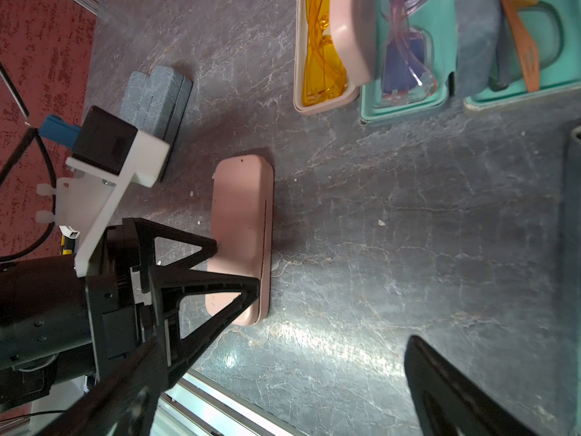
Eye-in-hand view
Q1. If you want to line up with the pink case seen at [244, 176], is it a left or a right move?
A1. left

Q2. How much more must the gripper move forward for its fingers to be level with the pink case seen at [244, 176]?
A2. 185 millimeters

